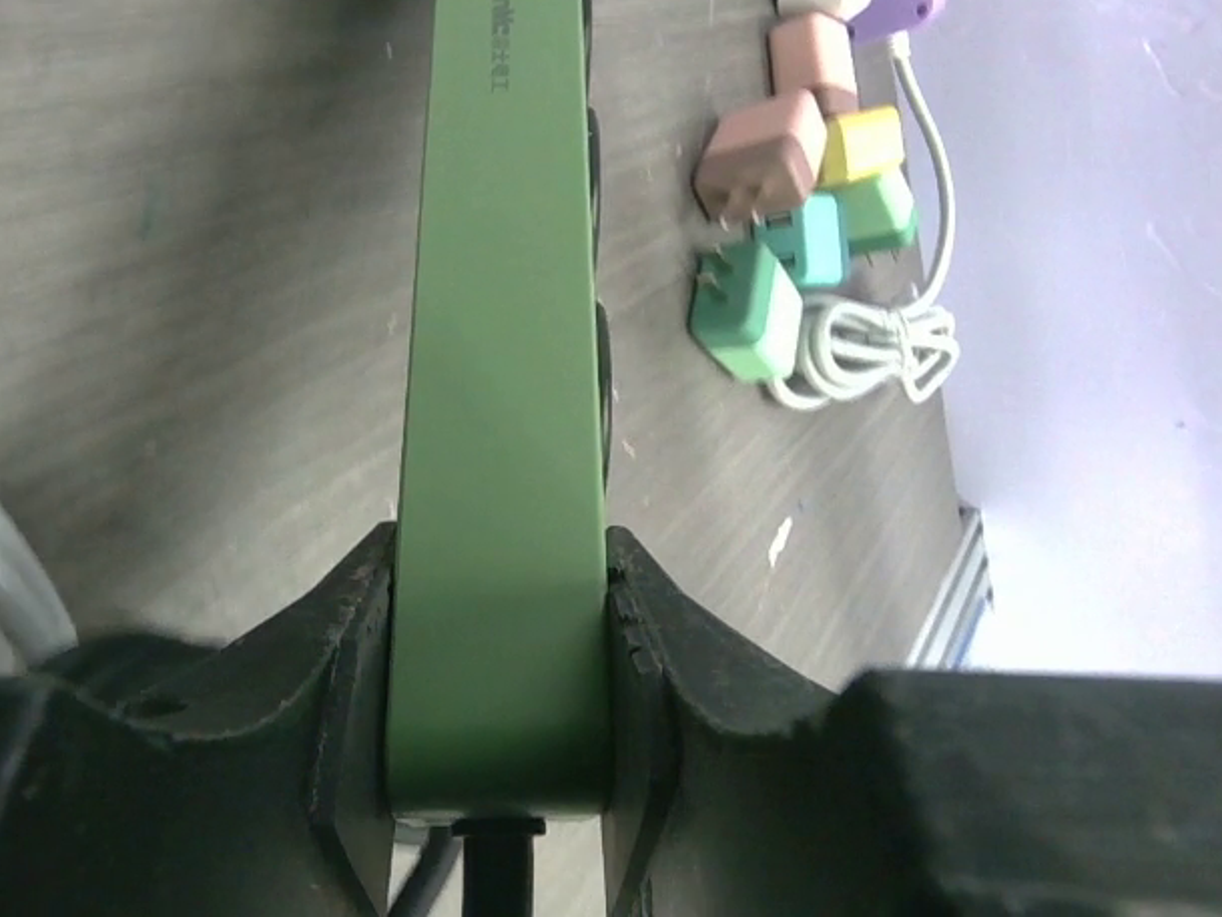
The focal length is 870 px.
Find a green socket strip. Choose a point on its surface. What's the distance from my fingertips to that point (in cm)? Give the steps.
Where the fingertips would meet: at (494, 545), depth: about 14.9 cm
Green socket strip: at (500, 681), depth: about 10.7 cm
Ahead = object depth - fingertip depth = 10.7 - 14.9 = -4.2 cm
Right of the fingertips: about 0.1 cm
Down from the fingertips: about 1.2 cm
Total distance = sqrt(ahead^2 + right^2 + down^2) = sqrt((-4.2)^2 + 0.1^2 + 1.2^2) = 4.4 cm
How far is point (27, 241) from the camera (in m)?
0.16
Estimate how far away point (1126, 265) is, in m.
0.53
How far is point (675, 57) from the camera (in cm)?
33.9
